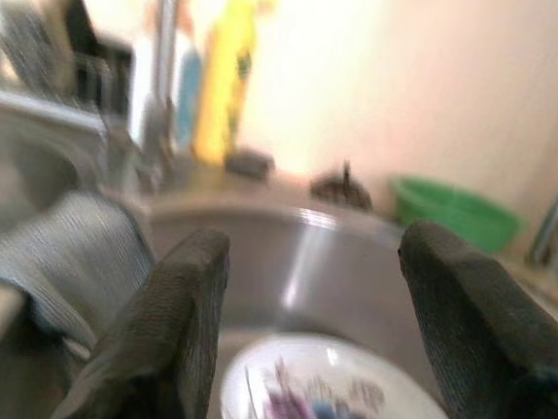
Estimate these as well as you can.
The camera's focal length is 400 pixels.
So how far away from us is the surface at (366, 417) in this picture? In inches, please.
Approximately 14 inches
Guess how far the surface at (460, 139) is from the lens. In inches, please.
Approximately 18 inches
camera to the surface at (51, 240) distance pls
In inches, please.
Approximately 10 inches
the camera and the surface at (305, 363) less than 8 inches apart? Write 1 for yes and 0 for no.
0
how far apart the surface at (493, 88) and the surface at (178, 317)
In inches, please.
Approximately 19 inches
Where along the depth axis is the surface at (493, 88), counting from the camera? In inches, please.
Approximately 18 inches
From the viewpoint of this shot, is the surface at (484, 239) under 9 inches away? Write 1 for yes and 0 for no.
0
